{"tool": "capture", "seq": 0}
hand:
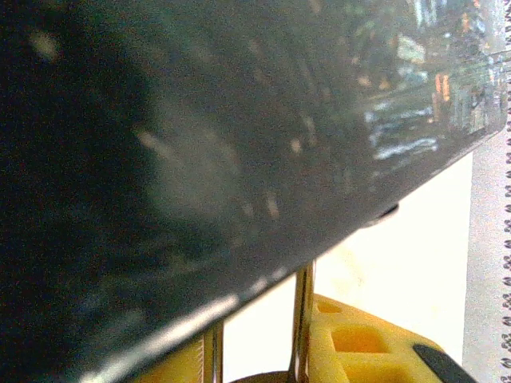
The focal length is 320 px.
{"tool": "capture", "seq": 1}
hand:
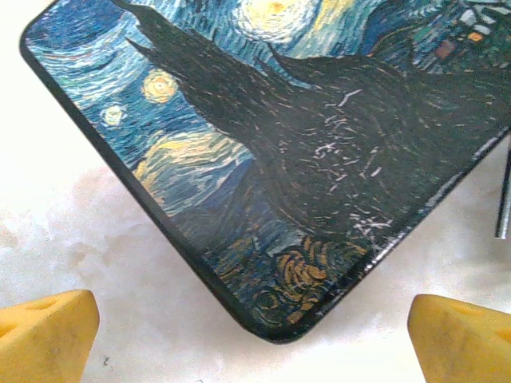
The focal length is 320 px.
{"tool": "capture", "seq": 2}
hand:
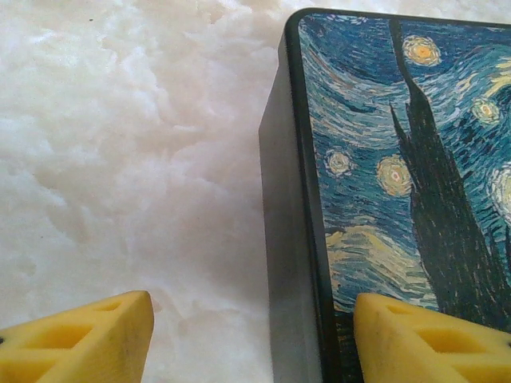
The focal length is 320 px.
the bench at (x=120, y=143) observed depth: 19 centimeters.
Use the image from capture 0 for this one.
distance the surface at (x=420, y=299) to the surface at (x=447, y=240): 12 centimeters.
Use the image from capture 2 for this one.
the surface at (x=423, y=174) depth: 12 centimeters.
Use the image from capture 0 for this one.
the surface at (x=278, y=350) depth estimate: 15 centimeters.
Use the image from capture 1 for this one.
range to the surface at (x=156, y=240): 20 centimeters.
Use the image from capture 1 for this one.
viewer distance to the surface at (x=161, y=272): 19 centimeters.
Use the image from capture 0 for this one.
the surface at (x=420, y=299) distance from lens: 31 centimeters.
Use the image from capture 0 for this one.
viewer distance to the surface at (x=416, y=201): 30 centimeters.
